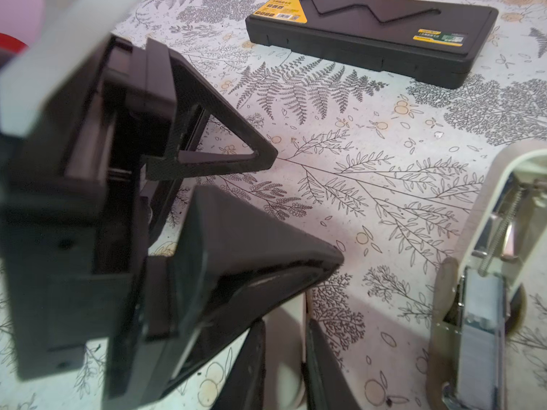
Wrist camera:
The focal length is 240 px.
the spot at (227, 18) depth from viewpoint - 36.1 cm
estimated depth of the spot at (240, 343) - 13.6 cm
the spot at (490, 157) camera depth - 16.0 cm
